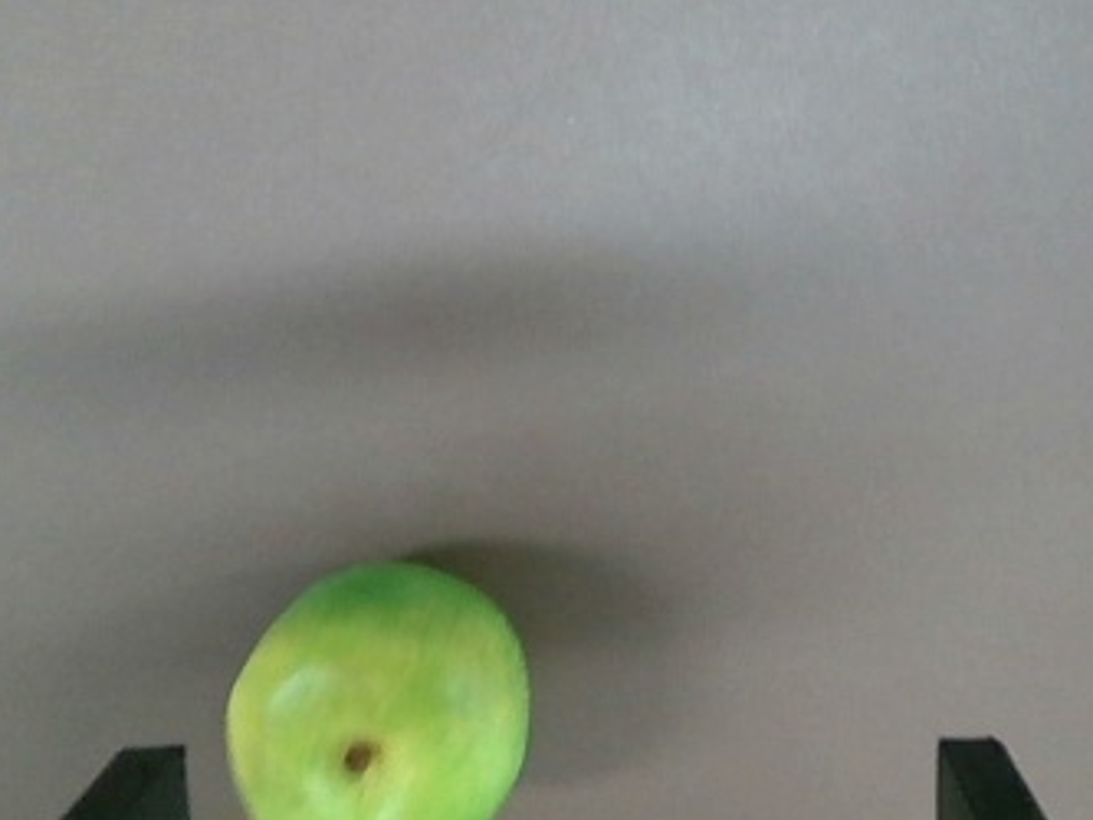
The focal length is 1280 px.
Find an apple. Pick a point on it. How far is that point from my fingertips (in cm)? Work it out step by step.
Where the fingertips would meet: at (564, 765), depth ≈ 16.4 cm
Apple: at (382, 723), depth ≈ 32.5 cm
Forward = object depth - fingertip depth = 32.5 - 16.4 = 16.1 cm
Right of the fingertips ≈ -5.7 cm
Down from the fingertips ≈ 4.8 cm
Total distance = √(forward² + right² + down²) = √(16.1² + (-5.7)² + 4.8²) = 17.7 cm
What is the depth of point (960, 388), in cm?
38.3
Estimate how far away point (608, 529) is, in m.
0.384
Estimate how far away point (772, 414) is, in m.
0.382
